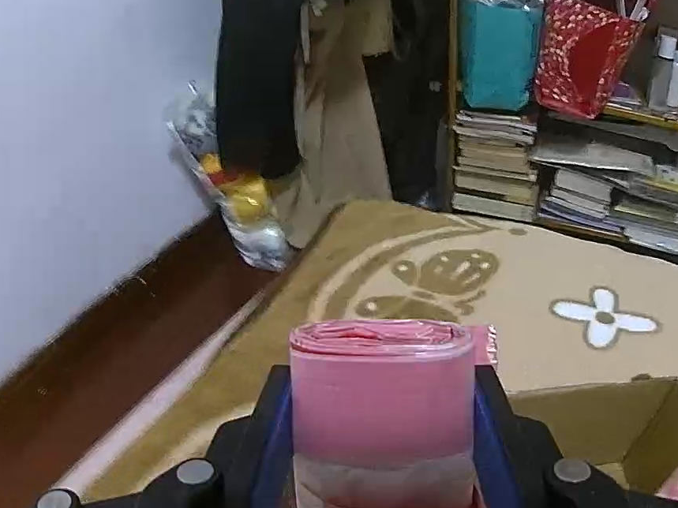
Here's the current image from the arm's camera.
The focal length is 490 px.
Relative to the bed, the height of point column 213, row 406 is 0.000 m.
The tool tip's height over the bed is 0.220 m.
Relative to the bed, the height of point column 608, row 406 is 0.089 m.
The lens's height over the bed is 0.321 m.
